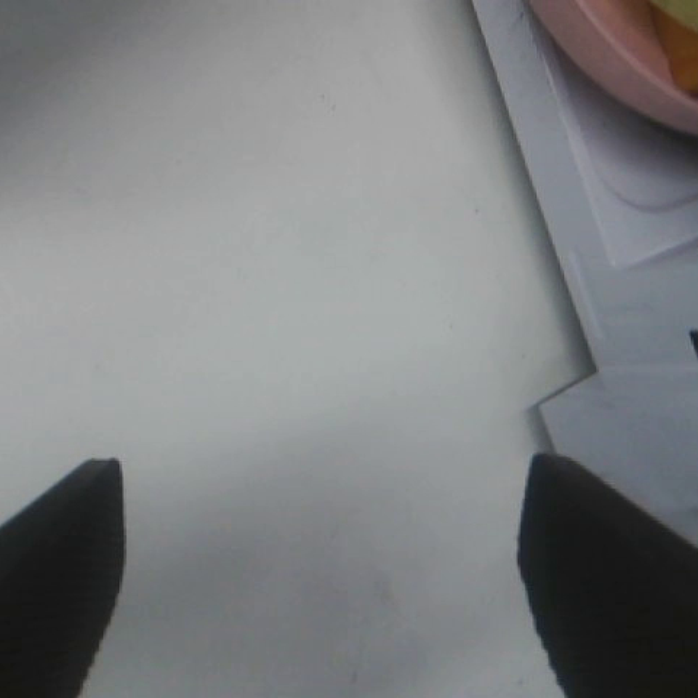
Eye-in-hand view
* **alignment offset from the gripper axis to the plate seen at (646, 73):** Right 11 cm, then up 6 cm
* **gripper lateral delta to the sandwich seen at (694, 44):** Right 15 cm
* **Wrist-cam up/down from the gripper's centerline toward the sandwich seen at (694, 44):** Up
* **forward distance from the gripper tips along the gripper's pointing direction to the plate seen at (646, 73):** 16 cm
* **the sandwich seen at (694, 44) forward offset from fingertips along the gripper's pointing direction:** 20 cm
